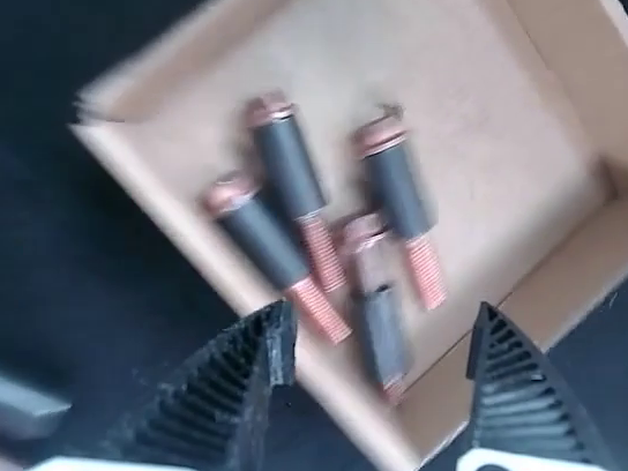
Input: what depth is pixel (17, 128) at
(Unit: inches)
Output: 7.2 inches
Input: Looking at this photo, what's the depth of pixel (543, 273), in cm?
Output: 22.4 centimeters
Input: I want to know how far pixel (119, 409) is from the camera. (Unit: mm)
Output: 207 millimeters
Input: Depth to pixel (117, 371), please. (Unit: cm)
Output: 20.5 centimeters
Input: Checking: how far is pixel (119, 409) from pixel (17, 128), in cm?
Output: 11.0 centimeters
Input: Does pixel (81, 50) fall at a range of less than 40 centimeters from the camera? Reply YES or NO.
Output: YES
